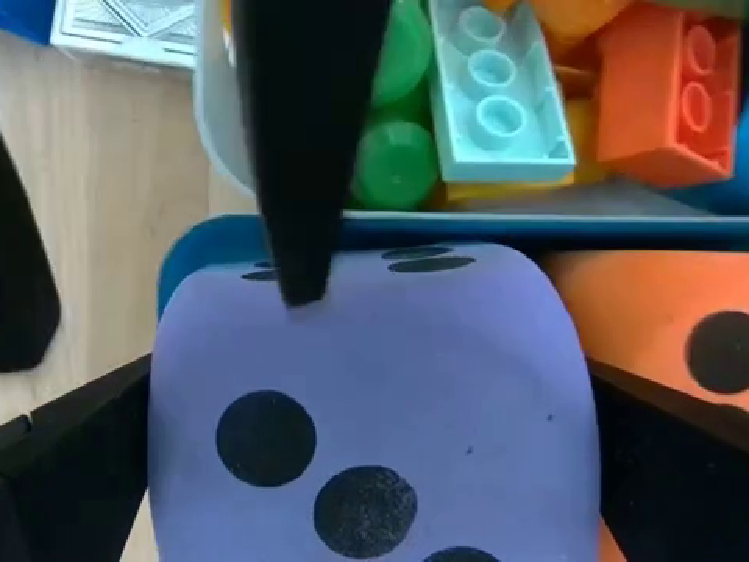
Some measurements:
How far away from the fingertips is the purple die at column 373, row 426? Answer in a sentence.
Right now, the purple die at column 373, row 426 is 34 mm from the gripper tips.

